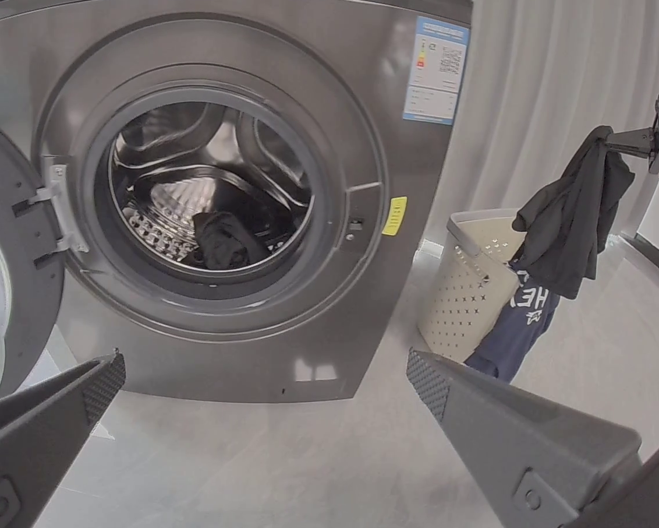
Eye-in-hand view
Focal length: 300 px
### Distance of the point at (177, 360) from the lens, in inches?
19.6

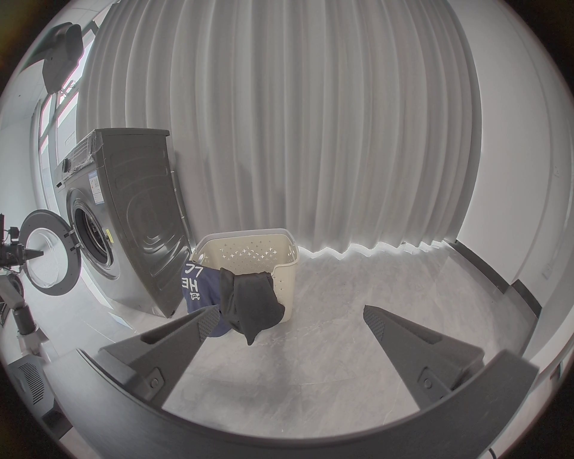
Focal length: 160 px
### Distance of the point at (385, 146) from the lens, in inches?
30.2

